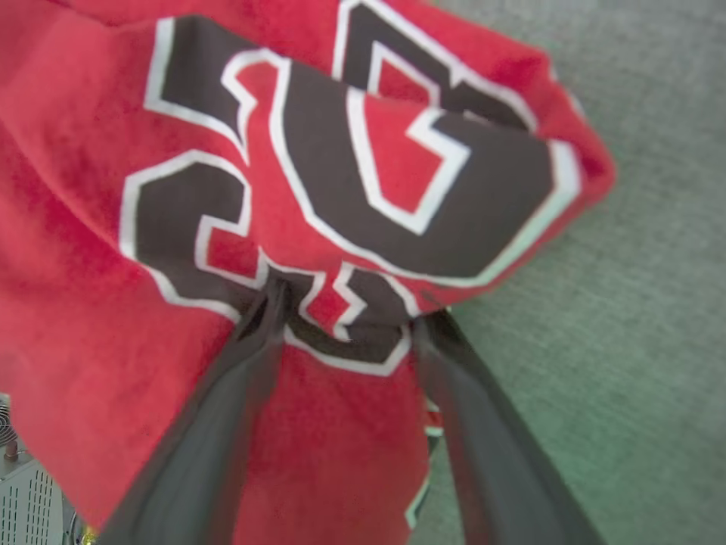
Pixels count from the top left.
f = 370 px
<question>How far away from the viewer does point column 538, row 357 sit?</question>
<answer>8.5cm</answer>
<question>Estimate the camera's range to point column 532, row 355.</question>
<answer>8.6cm</answer>
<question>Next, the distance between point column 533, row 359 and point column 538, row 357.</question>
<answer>0.1cm</answer>
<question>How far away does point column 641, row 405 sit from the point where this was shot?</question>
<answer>8.2cm</answer>
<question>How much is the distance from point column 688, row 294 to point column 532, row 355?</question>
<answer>3.2cm</answer>
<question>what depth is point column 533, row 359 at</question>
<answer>8.6cm</answer>
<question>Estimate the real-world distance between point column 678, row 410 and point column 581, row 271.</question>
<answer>3.6cm</answer>
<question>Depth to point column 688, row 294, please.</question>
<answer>7.5cm</answer>
